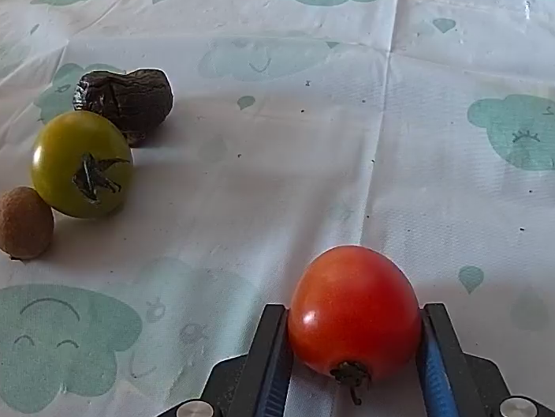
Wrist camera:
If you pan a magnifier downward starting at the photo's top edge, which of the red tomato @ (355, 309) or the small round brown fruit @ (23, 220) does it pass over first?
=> the small round brown fruit
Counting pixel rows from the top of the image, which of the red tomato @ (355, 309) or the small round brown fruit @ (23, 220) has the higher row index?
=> the red tomato
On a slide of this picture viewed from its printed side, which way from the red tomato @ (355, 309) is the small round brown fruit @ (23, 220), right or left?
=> left
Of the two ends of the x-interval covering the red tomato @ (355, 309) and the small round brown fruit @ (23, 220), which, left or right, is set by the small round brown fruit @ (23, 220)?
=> left
